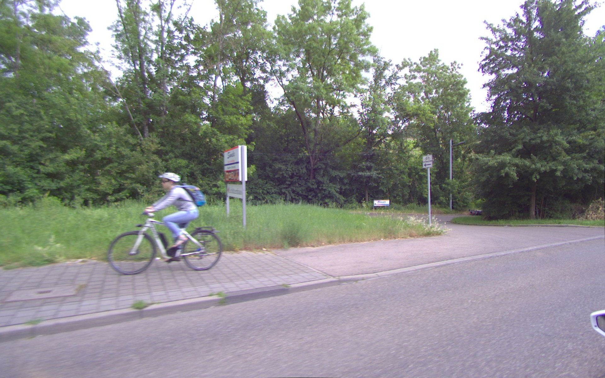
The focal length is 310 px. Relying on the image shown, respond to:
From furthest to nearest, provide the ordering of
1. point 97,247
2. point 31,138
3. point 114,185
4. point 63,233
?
1. point 114,185
2. point 31,138
3. point 63,233
4. point 97,247

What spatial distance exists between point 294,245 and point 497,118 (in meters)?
16.2

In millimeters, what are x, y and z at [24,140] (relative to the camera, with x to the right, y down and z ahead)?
(-15828, -2769, 17490)

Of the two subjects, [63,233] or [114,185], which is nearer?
[63,233]

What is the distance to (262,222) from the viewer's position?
31.4 feet

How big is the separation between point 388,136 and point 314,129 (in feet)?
41.3

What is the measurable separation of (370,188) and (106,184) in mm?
27503

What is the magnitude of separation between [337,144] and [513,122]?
62.3 feet

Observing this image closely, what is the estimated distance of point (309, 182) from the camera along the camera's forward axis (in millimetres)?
35900

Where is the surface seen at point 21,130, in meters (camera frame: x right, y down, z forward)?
(-16.07, -3.31, 17.58)

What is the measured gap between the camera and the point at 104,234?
276 inches

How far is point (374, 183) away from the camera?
38662 mm

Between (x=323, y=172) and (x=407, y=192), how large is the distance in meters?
11.1

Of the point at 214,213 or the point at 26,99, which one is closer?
the point at 214,213

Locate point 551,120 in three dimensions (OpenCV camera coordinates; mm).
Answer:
(14009, -3858, 17604)

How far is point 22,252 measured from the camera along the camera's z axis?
18.4 feet

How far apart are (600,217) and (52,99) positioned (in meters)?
30.0

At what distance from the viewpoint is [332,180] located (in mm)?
36927

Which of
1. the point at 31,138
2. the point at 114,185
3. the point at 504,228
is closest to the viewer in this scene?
the point at 504,228

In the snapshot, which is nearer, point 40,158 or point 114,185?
point 40,158

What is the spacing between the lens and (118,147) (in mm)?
19728

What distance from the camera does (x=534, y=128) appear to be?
1778cm

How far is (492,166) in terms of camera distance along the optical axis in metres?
17.7
